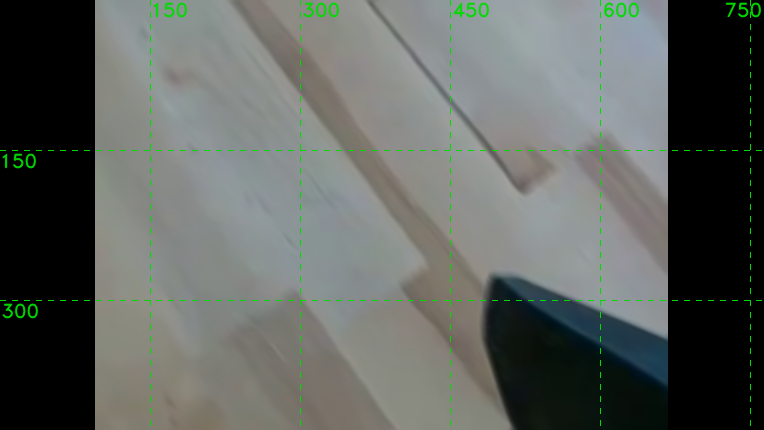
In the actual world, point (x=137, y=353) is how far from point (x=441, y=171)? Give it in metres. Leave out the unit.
0.125
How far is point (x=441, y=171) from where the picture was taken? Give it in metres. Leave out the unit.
0.266
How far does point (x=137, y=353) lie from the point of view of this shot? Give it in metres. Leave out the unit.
0.226
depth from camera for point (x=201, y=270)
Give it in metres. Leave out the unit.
0.237
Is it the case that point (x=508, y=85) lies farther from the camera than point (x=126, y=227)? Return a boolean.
True
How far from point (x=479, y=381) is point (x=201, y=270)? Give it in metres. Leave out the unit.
0.101
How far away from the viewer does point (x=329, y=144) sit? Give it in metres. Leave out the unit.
0.258
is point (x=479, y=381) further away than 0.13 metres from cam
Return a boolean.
True
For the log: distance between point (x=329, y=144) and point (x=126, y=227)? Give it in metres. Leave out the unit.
0.079
